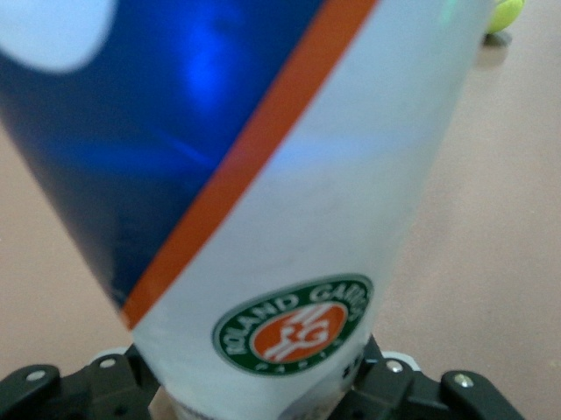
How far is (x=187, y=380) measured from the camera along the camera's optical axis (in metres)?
0.070

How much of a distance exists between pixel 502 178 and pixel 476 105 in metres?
0.097

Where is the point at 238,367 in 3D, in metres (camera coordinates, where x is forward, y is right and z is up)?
(0.063, -0.008, -0.028)

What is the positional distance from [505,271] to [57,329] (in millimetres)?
256

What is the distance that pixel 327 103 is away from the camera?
0.049m

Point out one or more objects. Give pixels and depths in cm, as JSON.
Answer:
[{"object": "blue-white cylindrical ball can", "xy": [289, 201], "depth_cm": 5.2}]

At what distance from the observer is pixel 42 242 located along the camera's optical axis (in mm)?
214

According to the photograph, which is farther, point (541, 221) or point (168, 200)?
point (541, 221)

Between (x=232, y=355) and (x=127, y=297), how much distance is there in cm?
2.2

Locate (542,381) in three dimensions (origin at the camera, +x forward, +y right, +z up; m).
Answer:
(0.163, 0.125, -0.082)

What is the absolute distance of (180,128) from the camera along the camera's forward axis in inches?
1.95

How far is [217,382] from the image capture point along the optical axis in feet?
0.216

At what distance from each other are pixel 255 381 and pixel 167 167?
4.3 centimetres

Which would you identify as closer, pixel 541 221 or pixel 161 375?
pixel 161 375

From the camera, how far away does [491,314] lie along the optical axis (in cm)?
18.5

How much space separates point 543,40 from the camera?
40.1cm

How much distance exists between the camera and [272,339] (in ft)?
0.199

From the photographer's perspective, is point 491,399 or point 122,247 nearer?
point 122,247
